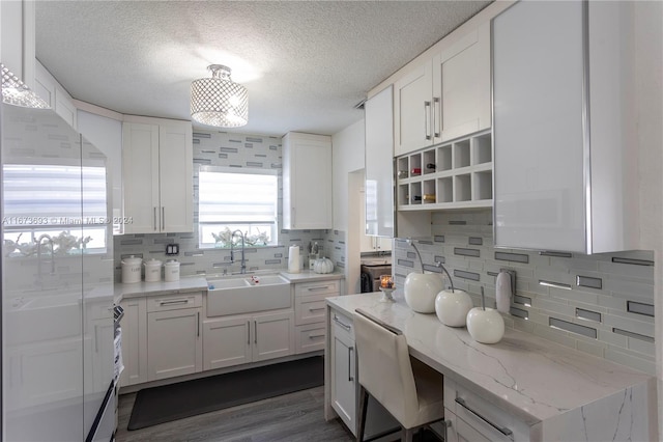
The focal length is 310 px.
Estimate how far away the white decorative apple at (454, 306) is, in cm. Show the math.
Opposite edges: (454, 289), (454, 327)
Real size ≈ 20.9 cm
Apparent size = 327 - 289 = 38 px
Depth = focal length × real size / apparent size = 310 × 20.9 / 38 = 170.5 cm
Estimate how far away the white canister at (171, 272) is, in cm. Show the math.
Opposite edges: (171, 260), (171, 282)
Real size ≈ 22.0 cm
Apparent size = 282 - 260 = 22 px
Depth = focal length × real size / apparent size = 310 × 22.0 / 22 = 310.0 cm
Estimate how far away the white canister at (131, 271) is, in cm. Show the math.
Opposite edges: (131, 255), (131, 284)
Real size ≈ 27.3 cm
Apparent size = 284 - 255 = 29 px
Depth = focal length × real size / apparent size = 310 × 27.3 / 29 = 291.8 cm
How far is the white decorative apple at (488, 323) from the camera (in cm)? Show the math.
Opposite edges: (466, 325), (504, 325)
Real size ≈ 18.1 cm
Apparent size = 504 - 466 = 38 px
Depth = focal length × real size / apparent size = 310 × 18.1 / 38 = 147.7 cm
